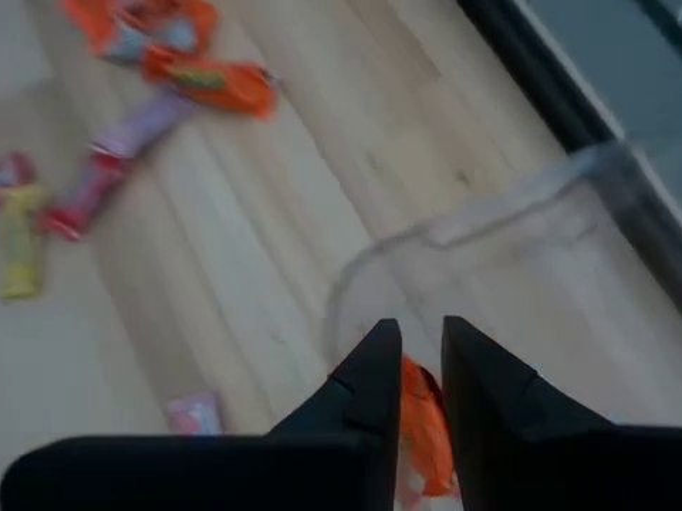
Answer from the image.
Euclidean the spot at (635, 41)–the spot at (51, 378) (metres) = 0.40
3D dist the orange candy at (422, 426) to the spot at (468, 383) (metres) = 0.14
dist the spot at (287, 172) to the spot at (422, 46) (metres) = 0.12
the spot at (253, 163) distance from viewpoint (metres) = 0.28
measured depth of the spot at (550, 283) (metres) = 0.25
